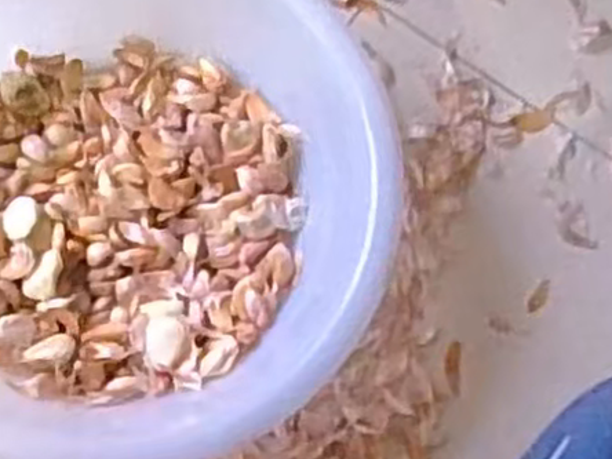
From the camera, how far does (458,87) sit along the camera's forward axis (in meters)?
0.682

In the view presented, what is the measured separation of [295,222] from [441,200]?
10.5 cm

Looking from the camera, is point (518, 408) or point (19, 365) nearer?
point (19, 365)

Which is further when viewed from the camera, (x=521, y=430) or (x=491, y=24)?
(x=491, y=24)

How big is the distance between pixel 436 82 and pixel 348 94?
0.122 meters

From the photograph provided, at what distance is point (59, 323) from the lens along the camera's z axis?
22.72 inches

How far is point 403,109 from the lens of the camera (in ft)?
2.199

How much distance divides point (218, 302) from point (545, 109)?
265 millimetres

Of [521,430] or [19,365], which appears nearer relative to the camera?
[19,365]

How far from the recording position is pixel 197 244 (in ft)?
1.989

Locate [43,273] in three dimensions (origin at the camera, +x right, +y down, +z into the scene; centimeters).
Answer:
(-16.4, 2.8, 58.5)

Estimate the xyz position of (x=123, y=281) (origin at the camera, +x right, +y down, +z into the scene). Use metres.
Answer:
(-0.115, 0.033, 0.596)

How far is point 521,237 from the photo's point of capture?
66.6 cm

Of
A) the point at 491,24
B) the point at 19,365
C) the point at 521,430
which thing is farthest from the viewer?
the point at 491,24

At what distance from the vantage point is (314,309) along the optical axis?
0.574 meters

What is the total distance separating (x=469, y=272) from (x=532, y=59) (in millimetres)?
158

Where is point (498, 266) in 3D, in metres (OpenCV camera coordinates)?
(0.119, 0.023, 0.657)

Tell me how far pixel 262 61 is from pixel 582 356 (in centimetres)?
27.5

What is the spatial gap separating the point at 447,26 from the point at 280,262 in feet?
0.714

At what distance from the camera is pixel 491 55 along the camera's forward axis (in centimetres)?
69.3

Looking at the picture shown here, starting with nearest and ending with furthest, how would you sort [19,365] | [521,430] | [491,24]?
[19,365], [521,430], [491,24]

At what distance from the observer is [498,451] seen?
627 mm

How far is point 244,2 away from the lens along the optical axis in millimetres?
603
